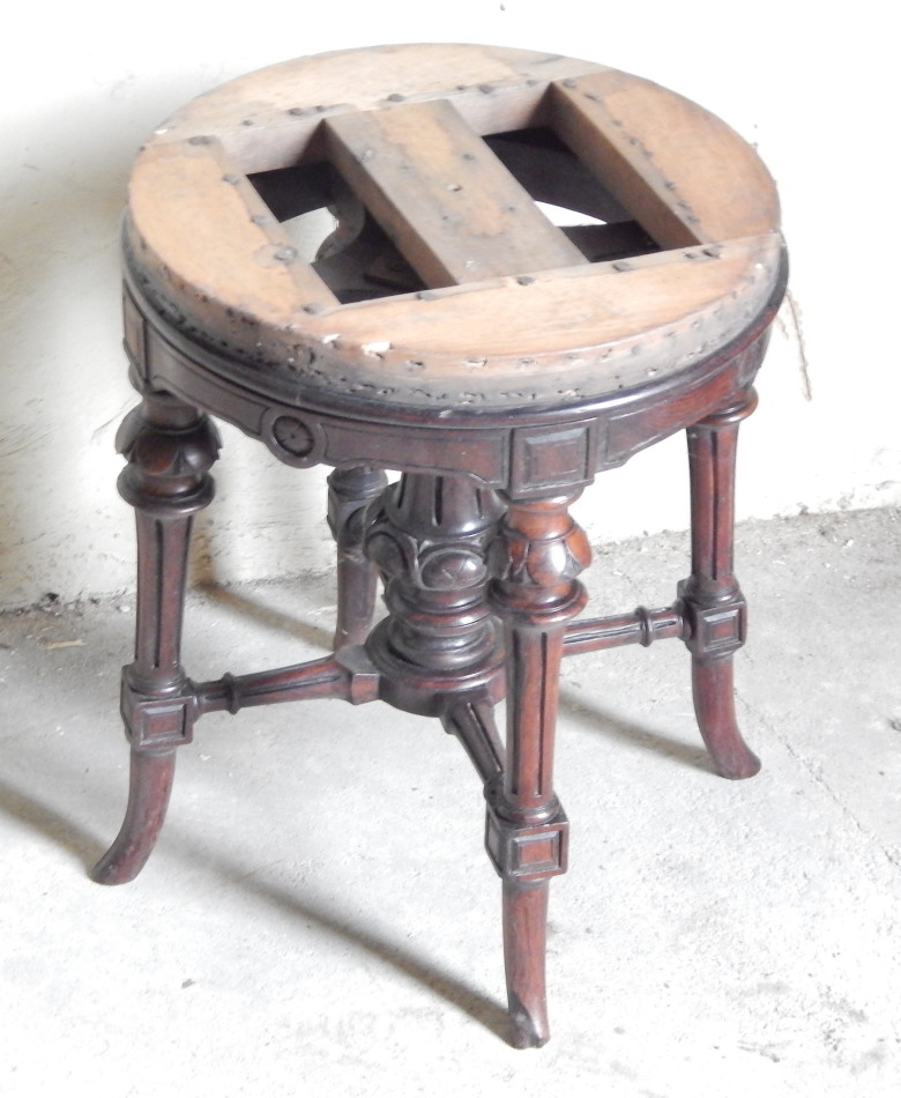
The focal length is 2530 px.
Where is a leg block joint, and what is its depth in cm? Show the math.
Position in the image: (527, 846)
Edges: (485, 841), (567, 851)
Size in pixels = sqrt((567 - 485)^2 + (851 - 841)^2) = 83 px
True size: about 4.8 cm
Depth = focal length * true size / size in pixels = 2530 * 4.8 / 83 = 146.3 cm
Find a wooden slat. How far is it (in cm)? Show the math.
Position in the image: (444, 194)
Edges: (330, 118), (568, 266)
Size in pixels = sqrt((568 - 330)^2 + (266 - 118)^2) = 280 px
True size: about 15.6 cm
Depth = focal length * true size / size in pixels = 2530 * 15.6 / 280 = 141.0 cm
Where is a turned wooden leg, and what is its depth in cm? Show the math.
Position in the image: (528, 748)
Edges: (519, 1044), (542, 503)
Size in pixels = sqrt((542 - 519)^2 + (1044 - 503)^2) = 541 px
True size: about 30.6 cm
Depth = focal length * true size / size in pixels = 2530 * 30.6 / 541 = 143.1 cm
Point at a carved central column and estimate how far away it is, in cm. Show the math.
Position in the image: (436, 593)
Edges: (429, 473), (438, 713)
Size in pixels = sqrt((438 - 429)^2 + (713 - 473)^2) = 240 px
True size: about 15.1 cm
Depth = focal length * true size / size in pixels = 2530 * 15.1 / 240 = 159.2 cm
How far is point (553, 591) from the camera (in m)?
1.37
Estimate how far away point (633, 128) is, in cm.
146.4
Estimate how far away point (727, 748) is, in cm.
171.1
